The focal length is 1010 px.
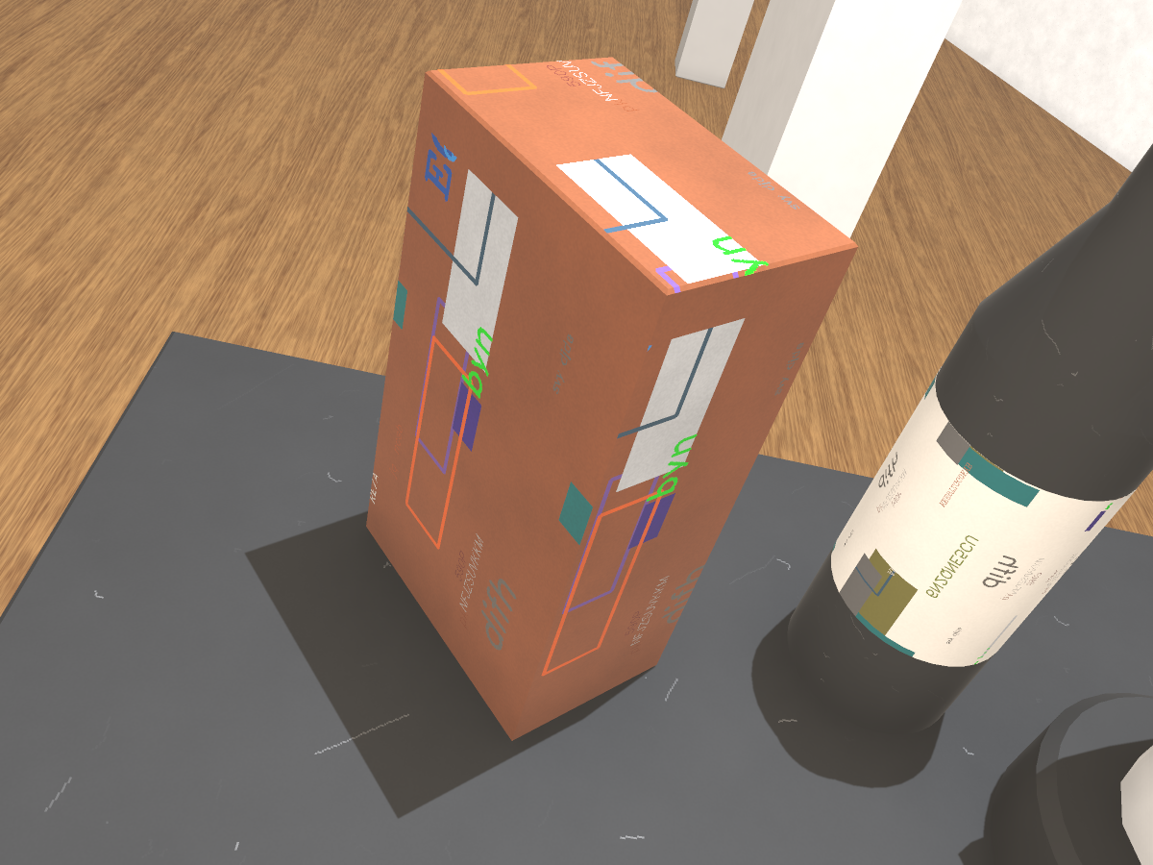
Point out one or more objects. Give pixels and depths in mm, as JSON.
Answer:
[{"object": "box", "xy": [579, 369], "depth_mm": 222}]

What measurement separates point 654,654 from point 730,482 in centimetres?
8.2

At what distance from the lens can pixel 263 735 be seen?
0.937 ft

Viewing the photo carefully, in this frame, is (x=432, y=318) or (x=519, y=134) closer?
(x=519, y=134)

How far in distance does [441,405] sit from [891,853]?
0.622ft

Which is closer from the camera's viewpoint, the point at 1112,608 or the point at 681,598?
the point at 681,598

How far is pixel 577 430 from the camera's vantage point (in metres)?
0.229

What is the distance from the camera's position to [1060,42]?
3533 mm

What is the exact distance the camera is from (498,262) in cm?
23.7

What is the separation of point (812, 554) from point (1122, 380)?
16.6 cm

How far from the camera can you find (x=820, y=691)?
1.107 feet

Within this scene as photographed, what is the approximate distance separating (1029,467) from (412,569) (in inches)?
7.30

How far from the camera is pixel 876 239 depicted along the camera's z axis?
8.466 ft

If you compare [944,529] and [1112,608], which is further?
[1112,608]

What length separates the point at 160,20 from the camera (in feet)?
8.438

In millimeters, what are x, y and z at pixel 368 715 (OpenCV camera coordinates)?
(-61, 83, 297)

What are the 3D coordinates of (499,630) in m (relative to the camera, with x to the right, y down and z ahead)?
(-0.022, 0.057, 0.288)

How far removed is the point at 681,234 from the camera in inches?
8.27
